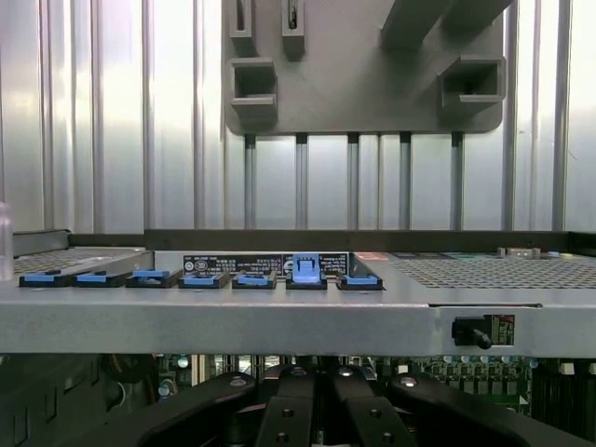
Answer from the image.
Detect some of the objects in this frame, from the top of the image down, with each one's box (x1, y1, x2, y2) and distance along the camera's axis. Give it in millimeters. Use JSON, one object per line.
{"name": "gray plastic tool holder", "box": [223, 0, 512, 134], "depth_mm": 273}
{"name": "blue and black clip", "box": [286, 253, 328, 290], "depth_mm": 146}
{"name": "metal server chassis", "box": [0, 258, 596, 358], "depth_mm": 114}
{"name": "blue and black clip", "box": [336, 264, 384, 291], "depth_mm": 137}
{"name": "blue and black clip", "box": [126, 269, 183, 289], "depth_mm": 138}
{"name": "blue and black clip", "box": [19, 270, 76, 288], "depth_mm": 138}
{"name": "blue and black clip", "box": [232, 271, 277, 290], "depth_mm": 138}
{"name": "blue and black clip", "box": [73, 271, 130, 288], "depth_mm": 137}
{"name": "blue and black clip", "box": [178, 272, 230, 289], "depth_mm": 138}
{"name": "green circuit board", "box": [396, 356, 531, 415], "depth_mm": 264}

